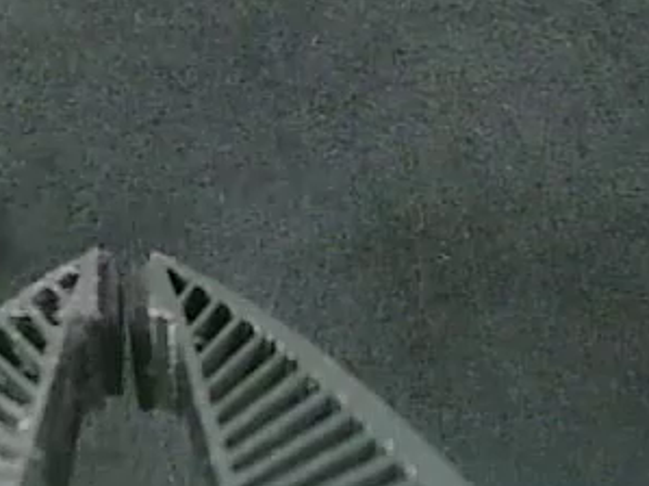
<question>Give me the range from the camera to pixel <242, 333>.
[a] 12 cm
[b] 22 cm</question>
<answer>a</answer>
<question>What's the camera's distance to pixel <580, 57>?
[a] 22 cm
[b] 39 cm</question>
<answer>a</answer>
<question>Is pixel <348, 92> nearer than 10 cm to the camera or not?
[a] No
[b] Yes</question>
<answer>a</answer>
